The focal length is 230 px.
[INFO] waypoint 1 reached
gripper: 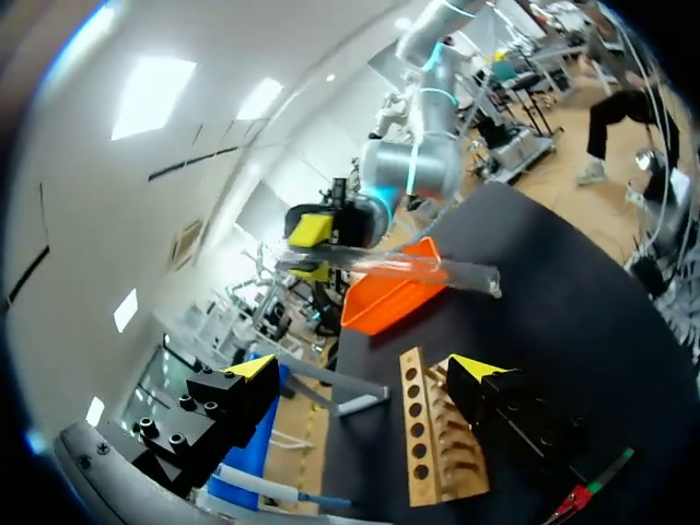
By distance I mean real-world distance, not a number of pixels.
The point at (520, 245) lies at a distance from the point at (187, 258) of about 5.17 m.
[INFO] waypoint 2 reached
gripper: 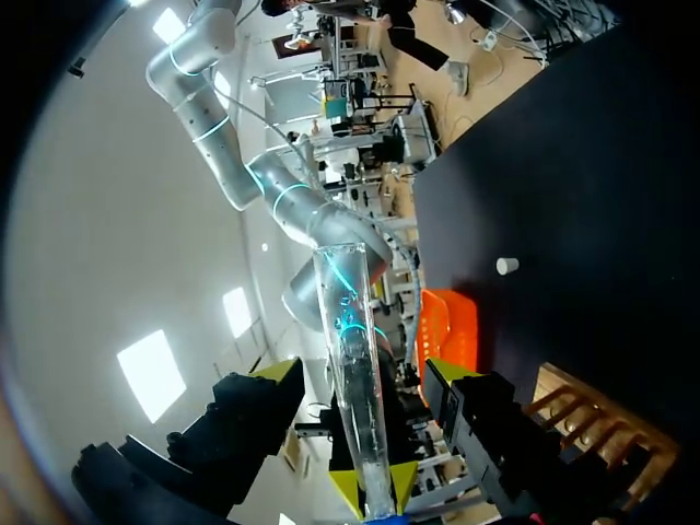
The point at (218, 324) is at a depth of 2.39 m.
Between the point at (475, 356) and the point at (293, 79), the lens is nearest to the point at (475, 356).
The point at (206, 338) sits 2.06 m from the camera.
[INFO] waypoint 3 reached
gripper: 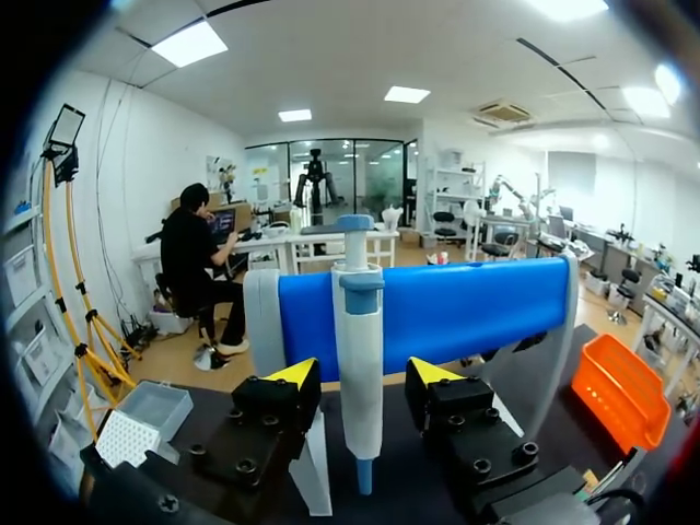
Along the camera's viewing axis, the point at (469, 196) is 4.19 m out.
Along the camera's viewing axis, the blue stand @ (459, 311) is 0.15 m out.
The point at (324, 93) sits 2.75 m from the camera.
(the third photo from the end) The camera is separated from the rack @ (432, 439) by 0.22 m.
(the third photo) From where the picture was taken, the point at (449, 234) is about 2.93 m away.
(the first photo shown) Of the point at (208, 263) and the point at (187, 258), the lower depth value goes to the point at (187, 258).
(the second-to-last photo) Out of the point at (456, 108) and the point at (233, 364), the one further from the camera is the point at (233, 364).
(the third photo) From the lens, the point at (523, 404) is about 0.28 m away.
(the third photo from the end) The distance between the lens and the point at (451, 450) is 0.22 m.
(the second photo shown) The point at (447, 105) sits 1.39 m from the camera.
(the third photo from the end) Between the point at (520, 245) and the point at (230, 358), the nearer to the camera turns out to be the point at (520, 245).
